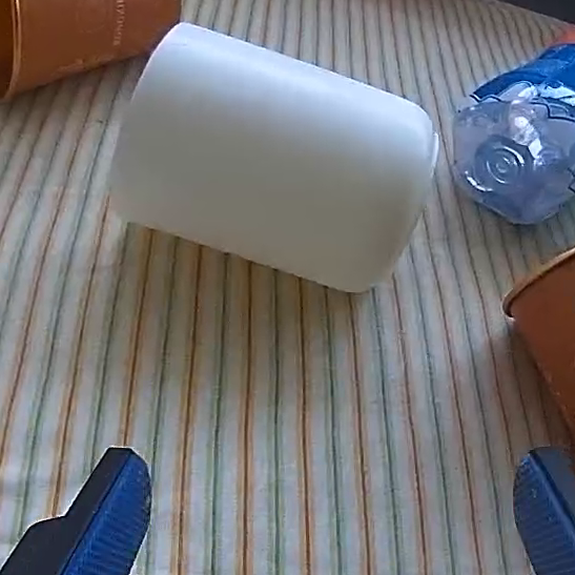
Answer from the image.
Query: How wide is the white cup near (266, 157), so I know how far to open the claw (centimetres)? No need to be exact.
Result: Probably around 7cm.
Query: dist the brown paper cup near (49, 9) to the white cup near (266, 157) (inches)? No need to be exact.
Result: Looks like 5in.
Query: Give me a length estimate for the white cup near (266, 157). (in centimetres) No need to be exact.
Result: 10cm.
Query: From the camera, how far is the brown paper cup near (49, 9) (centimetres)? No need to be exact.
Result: Somewhere near 22cm.
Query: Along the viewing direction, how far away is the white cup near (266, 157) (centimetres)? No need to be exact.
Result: 19cm or so.
